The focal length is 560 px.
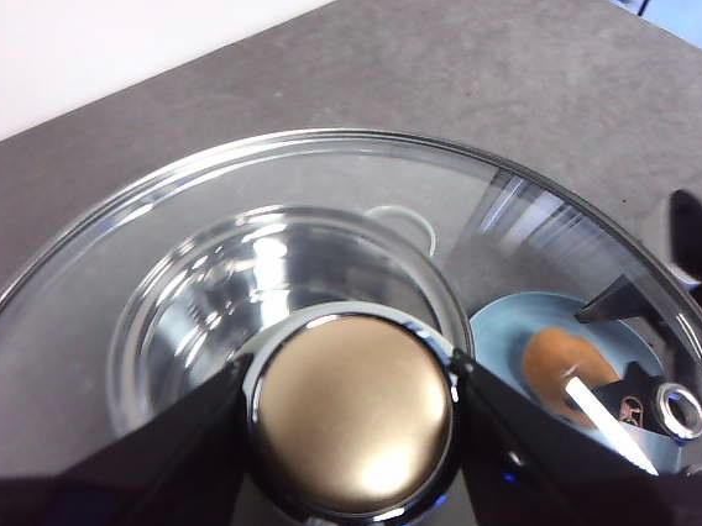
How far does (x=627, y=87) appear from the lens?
799mm

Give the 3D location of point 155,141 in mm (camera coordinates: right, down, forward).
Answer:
(-239, -149, 686)

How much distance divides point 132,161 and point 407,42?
44.5 centimetres

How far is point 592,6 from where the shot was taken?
3.061ft

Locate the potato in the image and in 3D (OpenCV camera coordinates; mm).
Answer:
(565, 367), at (175, 85, 459)

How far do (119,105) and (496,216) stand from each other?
0.636 metres

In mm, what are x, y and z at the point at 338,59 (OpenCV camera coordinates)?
(-19, -297, 815)

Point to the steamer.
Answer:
(194, 317)

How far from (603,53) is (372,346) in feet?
2.931

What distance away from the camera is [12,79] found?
24.98 inches

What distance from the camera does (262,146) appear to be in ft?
0.715

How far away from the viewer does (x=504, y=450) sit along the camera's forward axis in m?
0.092

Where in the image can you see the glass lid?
[132,280]

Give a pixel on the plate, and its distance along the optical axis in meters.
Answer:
(503,330), 0.542 meters

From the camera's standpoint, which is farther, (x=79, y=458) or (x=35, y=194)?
(x=35, y=194)

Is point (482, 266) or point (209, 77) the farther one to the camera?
point (209, 77)

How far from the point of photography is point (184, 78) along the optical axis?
2.529ft

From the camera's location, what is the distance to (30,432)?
0.183 m

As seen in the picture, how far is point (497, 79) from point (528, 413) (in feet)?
2.549

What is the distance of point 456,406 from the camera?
0.113 metres
